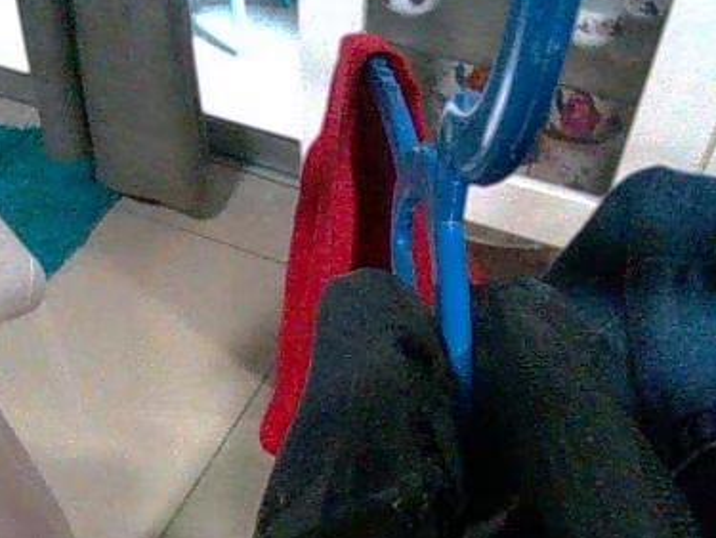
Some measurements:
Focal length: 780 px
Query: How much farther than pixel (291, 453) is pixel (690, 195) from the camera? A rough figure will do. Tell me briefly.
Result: 4 inches behind.
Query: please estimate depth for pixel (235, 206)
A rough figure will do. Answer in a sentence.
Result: I'd estimate 52 inches.
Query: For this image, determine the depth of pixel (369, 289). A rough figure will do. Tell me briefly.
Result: 3 inches from the camera.
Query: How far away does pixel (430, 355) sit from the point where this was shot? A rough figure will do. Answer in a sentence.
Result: The camera is 3 inches from pixel (430, 355).
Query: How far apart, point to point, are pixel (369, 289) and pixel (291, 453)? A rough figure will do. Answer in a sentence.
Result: My estimate is 1 inch.
